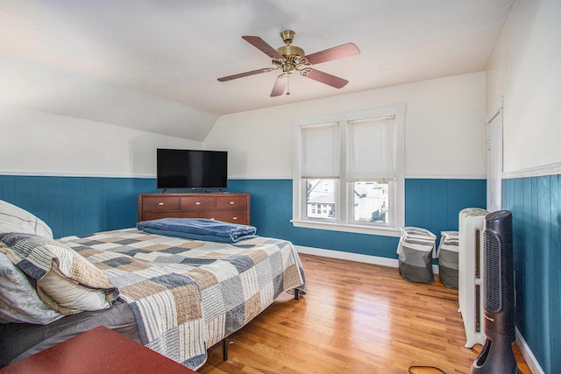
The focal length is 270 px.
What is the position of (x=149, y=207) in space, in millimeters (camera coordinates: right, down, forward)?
(-1981, 305, 4141)

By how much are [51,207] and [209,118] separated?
269 centimetres

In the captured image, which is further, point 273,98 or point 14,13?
point 273,98

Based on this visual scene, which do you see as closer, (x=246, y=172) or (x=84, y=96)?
(x=84, y=96)

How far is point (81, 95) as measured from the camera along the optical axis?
3.45 metres

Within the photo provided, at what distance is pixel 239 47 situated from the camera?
257cm

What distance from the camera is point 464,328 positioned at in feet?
6.98

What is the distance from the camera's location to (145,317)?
1.26 meters

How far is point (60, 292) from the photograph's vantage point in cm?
104

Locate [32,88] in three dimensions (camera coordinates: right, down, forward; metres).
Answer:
(-2.81, -1.12, 3.11)

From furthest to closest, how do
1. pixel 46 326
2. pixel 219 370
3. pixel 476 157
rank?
pixel 476 157, pixel 219 370, pixel 46 326

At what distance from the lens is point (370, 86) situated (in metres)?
3.60

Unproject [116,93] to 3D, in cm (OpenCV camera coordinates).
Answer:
(-219, -125, 364)

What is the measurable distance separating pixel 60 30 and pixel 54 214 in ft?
7.94

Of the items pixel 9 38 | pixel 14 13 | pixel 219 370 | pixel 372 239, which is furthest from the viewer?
pixel 372 239

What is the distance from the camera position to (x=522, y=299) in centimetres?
180

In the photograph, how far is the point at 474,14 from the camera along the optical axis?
2.08 m

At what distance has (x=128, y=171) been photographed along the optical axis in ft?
14.3

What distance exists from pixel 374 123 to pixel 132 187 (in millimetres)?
3855

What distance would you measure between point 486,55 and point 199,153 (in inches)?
159

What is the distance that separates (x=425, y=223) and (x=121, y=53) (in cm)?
389

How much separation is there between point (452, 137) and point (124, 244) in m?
3.66

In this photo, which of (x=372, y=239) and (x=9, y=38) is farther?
(x=372, y=239)
